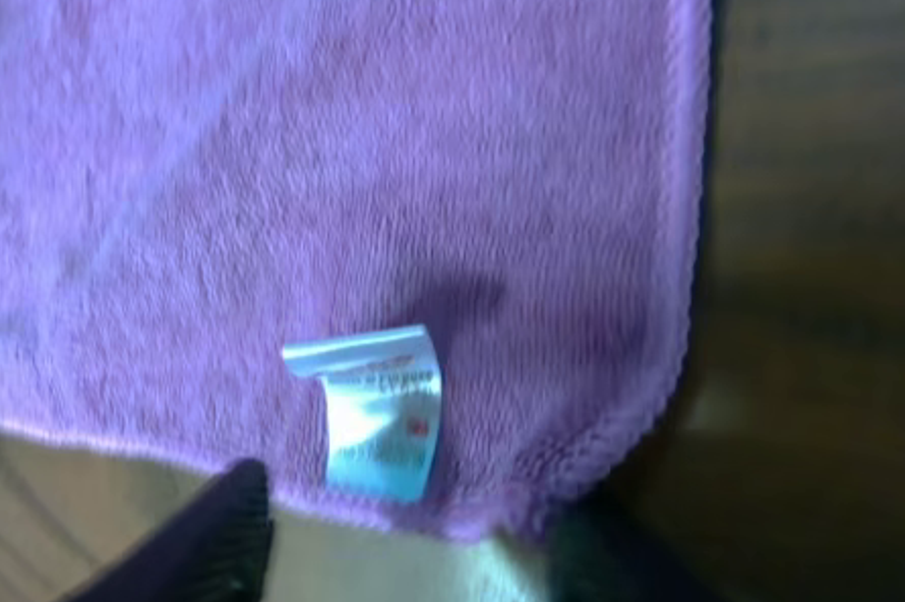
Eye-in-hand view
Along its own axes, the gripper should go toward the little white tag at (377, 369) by five millimetres left and fourteen millimetres up.
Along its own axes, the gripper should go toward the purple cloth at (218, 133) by thirty-seven millimetres left and forty-two millimetres up.
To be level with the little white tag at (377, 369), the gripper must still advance seventeen millimetres.
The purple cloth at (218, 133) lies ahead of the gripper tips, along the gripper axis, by fifty-five millimetres.
